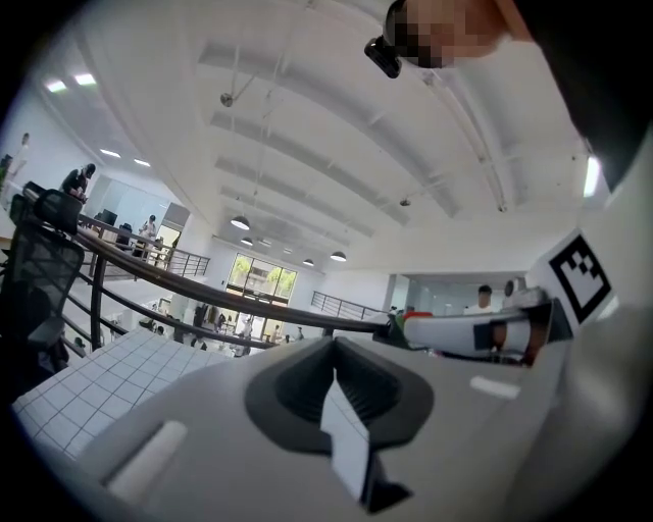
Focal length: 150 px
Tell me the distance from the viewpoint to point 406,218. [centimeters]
Approximately 418.9 cm.
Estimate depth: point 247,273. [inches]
231.0 in, roughly.
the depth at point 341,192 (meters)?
It's roughly 3.850 m from the lens.
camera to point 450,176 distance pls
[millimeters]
Roughly 2256 mm.
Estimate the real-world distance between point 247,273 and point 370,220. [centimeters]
~518.4 cm
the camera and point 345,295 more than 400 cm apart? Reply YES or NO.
YES
